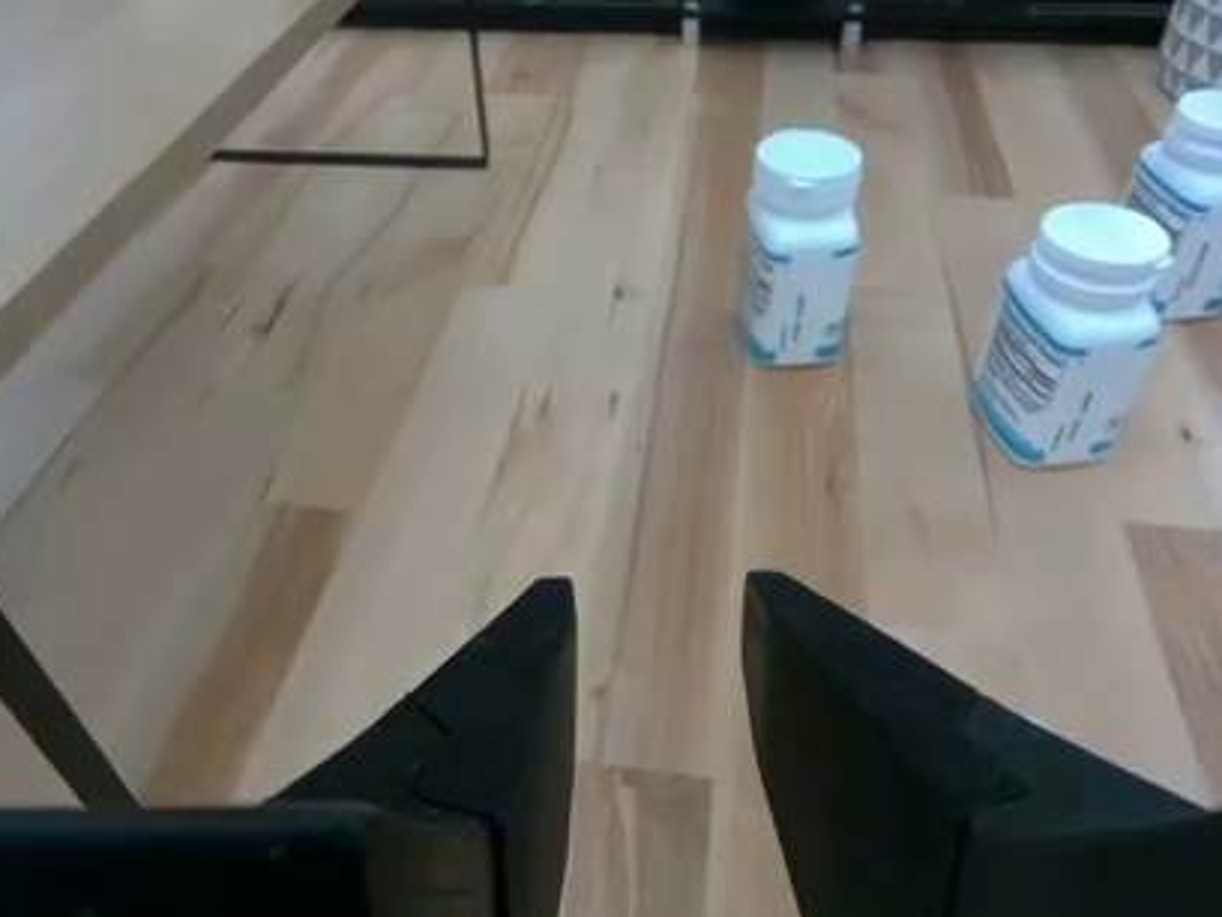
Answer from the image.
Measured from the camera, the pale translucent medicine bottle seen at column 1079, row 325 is 31.3 cm away.
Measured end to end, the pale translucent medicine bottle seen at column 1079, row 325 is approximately 9.1 cm.
